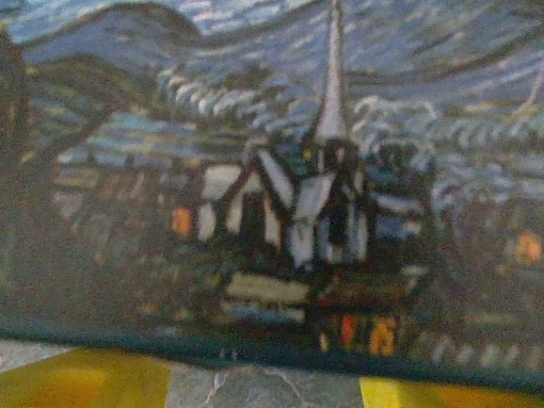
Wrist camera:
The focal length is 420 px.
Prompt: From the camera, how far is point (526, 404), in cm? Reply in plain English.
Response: Looks like 6.3 centimetres.

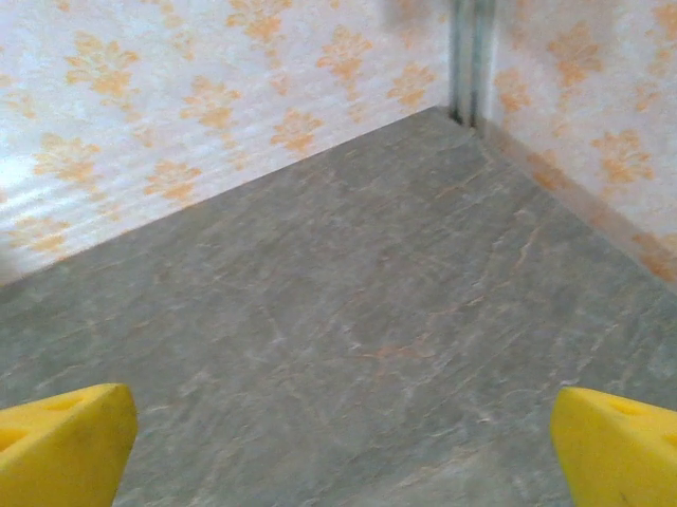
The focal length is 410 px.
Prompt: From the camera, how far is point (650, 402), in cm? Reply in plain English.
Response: Looks like 25.1 centimetres.

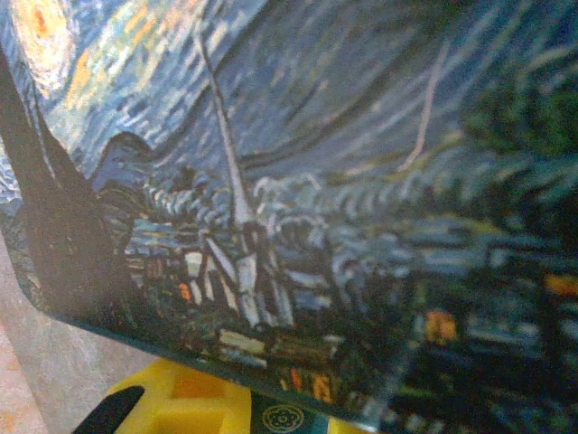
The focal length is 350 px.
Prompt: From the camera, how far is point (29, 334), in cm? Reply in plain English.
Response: Looks like 40.4 centimetres.

